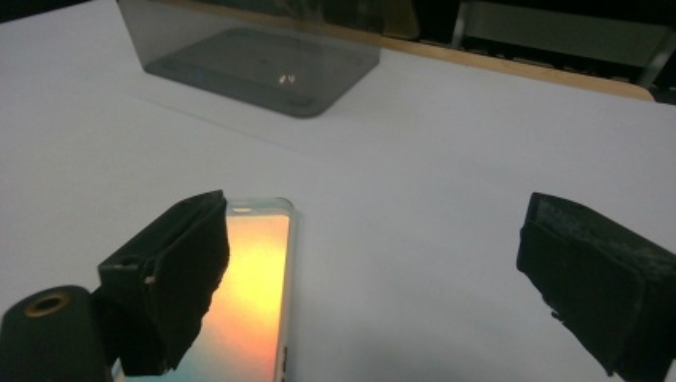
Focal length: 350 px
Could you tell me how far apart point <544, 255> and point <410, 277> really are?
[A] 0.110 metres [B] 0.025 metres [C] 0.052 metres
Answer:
A
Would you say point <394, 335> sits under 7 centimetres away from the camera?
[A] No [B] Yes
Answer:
A
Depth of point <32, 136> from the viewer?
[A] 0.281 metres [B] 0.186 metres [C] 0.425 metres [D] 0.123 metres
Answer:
A
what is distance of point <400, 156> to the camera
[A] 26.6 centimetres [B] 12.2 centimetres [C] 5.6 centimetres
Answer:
A
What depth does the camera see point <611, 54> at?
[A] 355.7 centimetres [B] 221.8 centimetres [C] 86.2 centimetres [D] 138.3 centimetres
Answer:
D
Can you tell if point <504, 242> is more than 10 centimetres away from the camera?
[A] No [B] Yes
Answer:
B
